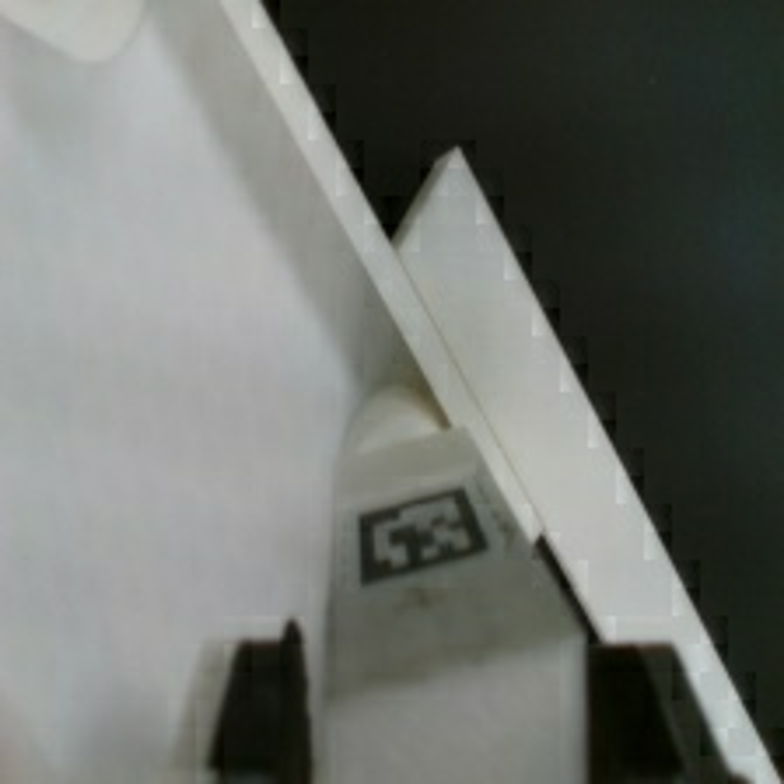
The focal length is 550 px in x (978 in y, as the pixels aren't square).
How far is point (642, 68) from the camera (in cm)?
16.2
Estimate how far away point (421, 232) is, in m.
0.133
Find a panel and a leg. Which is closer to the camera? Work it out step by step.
Panel: pixel (141, 351), depth ≈ 15.3 cm
Leg: pixel (421, 526), depth ≈ 9.2 cm
Comparison: 9.2 < 15.3
Closer: leg
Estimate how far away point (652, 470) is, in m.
0.174
